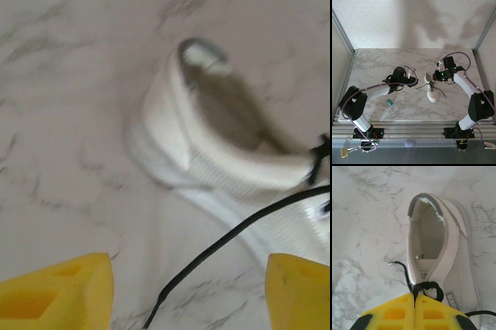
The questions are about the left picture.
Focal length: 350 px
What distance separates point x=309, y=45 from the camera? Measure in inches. 13.9 in
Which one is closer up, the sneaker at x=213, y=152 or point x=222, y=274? the sneaker at x=213, y=152
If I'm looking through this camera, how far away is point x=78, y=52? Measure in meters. 0.271 m
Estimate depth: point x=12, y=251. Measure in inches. 7.9 in
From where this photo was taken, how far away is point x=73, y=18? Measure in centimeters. 28.4 cm
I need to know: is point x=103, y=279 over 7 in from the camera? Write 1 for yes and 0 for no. 0
